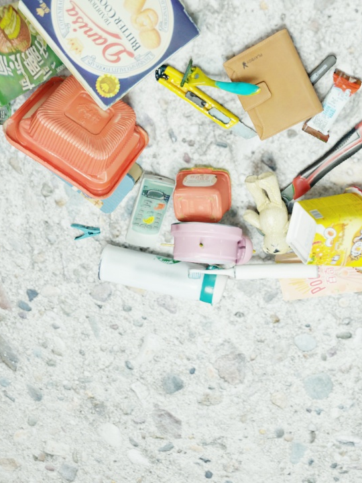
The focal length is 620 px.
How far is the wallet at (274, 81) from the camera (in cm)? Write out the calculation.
Opposite edges: (253, 44), (292, 126)
True span across the line of sight: about 13.4 cm
Apparent span = sqrt((292 - 253)^2 + (126 - 44)^2) = 91 px
Distance from the camera = focal length * true span / apparent span = 620 * 13.4 / 91 = 91.3 cm
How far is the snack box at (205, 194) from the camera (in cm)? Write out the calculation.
Opposite edges: (172, 195), (231, 195)
True span across the line of sight: about 9.6 cm
Apparent span = 231 - 172 = 59 px
Distance from the camera = focal length * true span / apparent span = 620 * 9.6 / 59 = 100.9 cm
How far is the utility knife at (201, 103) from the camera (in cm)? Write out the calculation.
Opposite edges: (156, 70), (256, 135)
True span across the line of sight: about 18.6 cm
Apparent span = sqrt((256 - 156)^2 + (135 - 70)^2) = 119 px
Distance from the camera = focal length * true span / apparent span = 620 * 18.6 / 119 = 96.9 cm
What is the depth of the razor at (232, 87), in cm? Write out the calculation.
Opposite edges: (187, 64), (258, 92)
True span across the line of sight: about 11.1 cm
Apparent span = sqrt((258 - 187)^2 + (92 - 64)^2) = 76 px
Distance from the camera = focal length * true span / apparent span = 620 * 11.1 / 76 = 90.6 cm
